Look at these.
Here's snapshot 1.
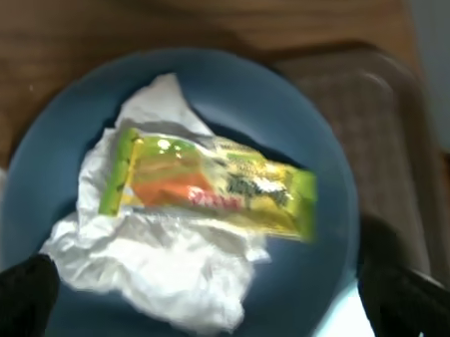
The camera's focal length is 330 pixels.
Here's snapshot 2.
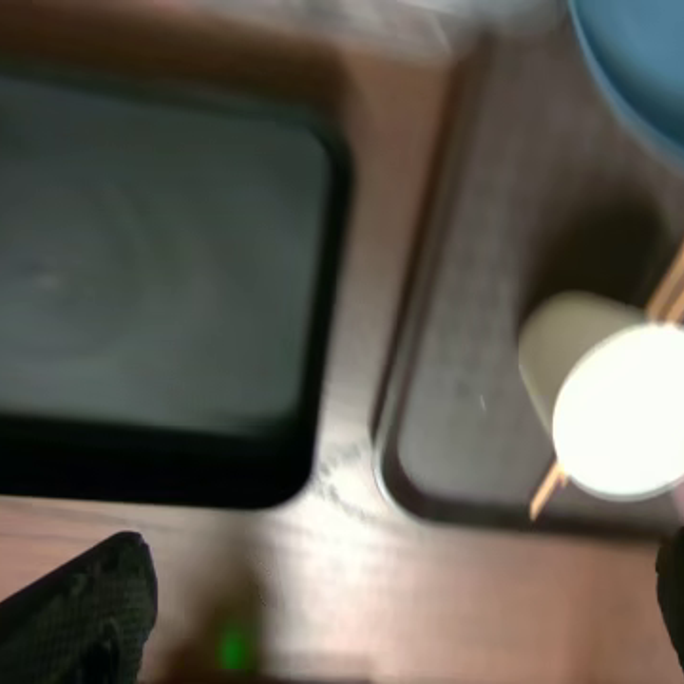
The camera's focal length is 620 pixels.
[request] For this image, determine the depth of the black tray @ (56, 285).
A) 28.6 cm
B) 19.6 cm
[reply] A) 28.6 cm
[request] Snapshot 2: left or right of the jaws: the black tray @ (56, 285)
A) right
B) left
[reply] B) left
